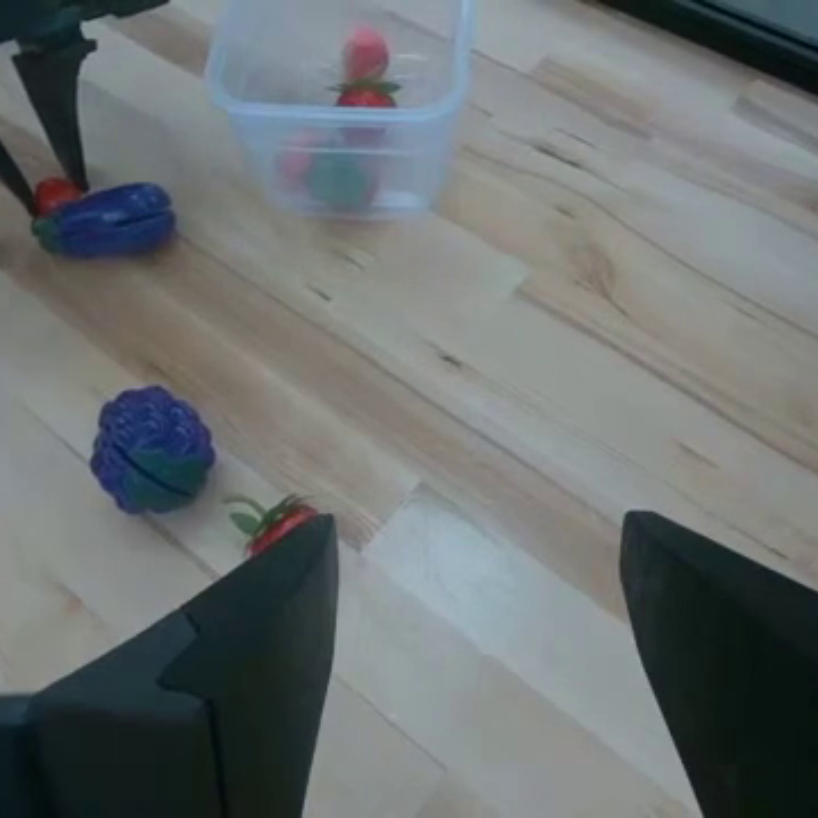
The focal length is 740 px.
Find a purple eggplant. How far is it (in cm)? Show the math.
Position in the image: (114, 223)
Edges: (42, 241), (170, 209)
Apparent span = √((170 − 42)² + (241 − 209)²) = 132 px
True span ≈ 7.0 cm
Depth = focal length × true span ÷ apparent span = 740 × 7.0 ÷ 132 = 39.2 cm
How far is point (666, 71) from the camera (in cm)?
47.8
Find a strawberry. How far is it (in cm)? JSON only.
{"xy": [251, 523], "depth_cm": 31.0}
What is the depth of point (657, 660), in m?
0.093
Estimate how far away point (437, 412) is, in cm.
35.6
